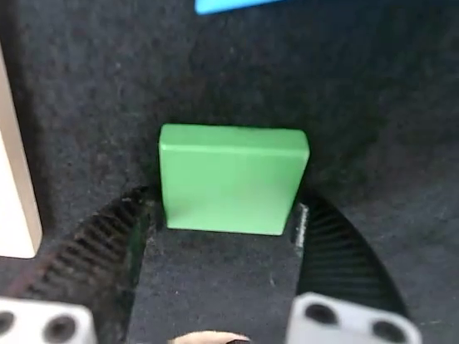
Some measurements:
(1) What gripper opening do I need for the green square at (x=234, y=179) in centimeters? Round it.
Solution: 4 cm
